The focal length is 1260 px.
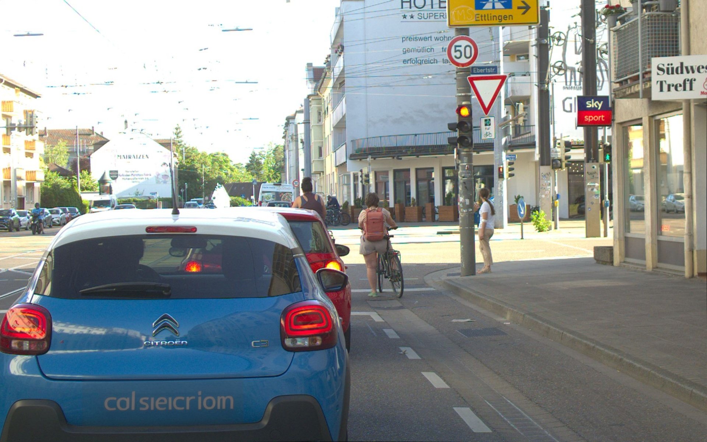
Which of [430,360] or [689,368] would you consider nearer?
[689,368]

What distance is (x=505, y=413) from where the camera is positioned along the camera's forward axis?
9.33 meters

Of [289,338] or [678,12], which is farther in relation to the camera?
[678,12]

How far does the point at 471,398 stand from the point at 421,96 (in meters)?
64.7

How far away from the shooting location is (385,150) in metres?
73.9

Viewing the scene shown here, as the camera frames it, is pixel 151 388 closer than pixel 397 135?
Yes

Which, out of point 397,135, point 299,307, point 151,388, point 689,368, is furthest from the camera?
point 397,135

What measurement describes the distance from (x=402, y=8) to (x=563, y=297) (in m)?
58.1

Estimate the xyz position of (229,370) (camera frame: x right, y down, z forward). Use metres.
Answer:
(-0.54, 0.68, 5.60)

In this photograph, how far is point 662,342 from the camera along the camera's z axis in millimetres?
12018

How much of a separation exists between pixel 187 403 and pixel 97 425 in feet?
1.32

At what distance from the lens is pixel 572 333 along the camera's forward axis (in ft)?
42.9

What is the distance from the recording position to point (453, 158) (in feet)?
231

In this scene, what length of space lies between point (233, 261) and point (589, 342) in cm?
725

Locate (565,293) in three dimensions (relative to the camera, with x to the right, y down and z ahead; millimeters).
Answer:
(3032, 1079, 17830)

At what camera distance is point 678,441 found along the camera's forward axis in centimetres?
785

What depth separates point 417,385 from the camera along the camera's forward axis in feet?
34.8

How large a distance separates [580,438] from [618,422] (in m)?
0.49

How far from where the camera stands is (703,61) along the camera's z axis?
1759 cm

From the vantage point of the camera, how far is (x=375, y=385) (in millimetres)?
10645

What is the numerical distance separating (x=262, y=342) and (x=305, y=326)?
21 centimetres

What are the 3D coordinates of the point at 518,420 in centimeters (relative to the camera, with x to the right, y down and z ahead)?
(120, 145, 907)

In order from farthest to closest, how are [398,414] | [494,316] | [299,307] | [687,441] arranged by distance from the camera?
[494,316] → [398,414] → [687,441] → [299,307]
